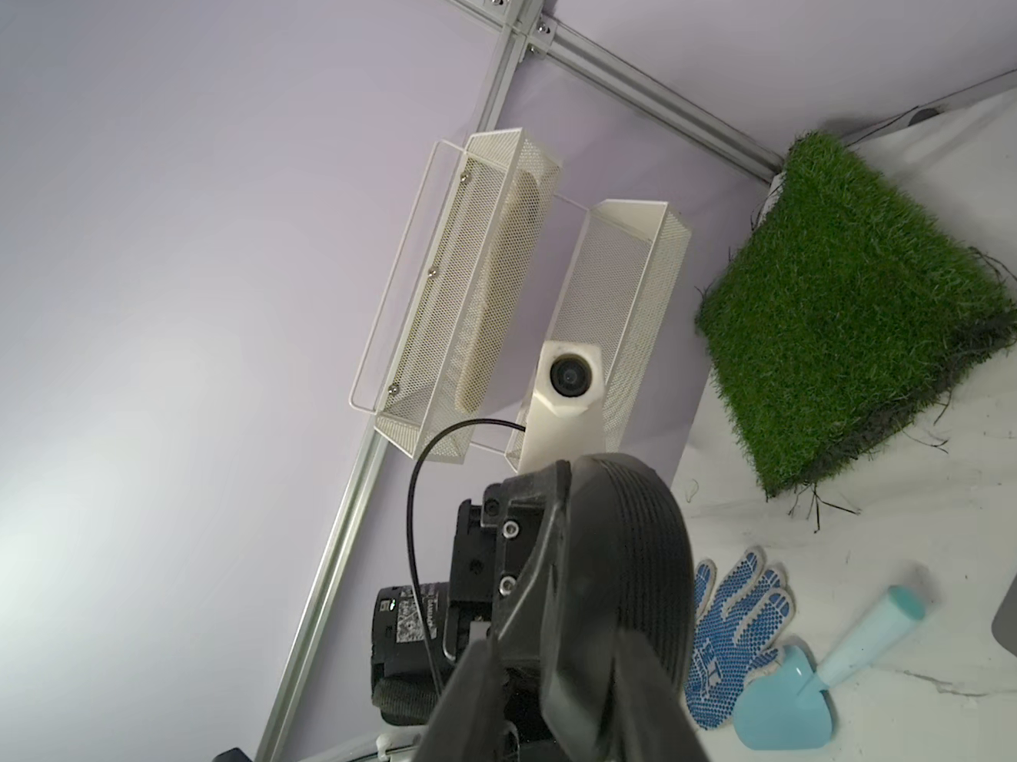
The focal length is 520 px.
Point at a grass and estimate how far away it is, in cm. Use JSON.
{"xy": [853, 312], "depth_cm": 48.2}
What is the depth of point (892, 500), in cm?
42.2
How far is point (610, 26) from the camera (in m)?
0.612
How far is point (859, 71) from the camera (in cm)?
53.0
